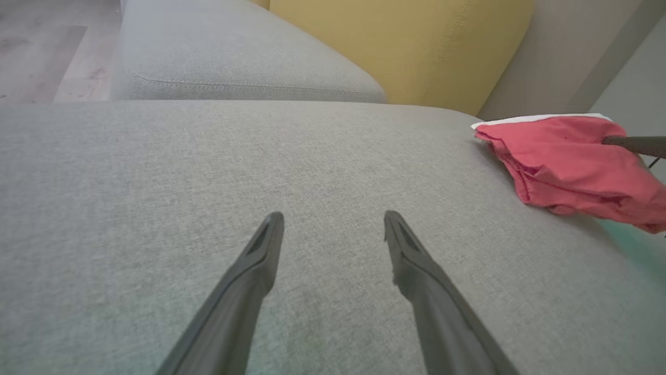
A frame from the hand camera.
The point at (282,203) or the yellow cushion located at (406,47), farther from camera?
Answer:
The yellow cushion located at (406,47)
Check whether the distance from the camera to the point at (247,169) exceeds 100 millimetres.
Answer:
Yes
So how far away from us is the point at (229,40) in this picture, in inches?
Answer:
20.1 inches
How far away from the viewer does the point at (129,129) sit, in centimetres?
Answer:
19.2 centimetres
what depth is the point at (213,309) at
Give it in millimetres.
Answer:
65 millimetres
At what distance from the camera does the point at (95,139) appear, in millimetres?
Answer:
175 millimetres
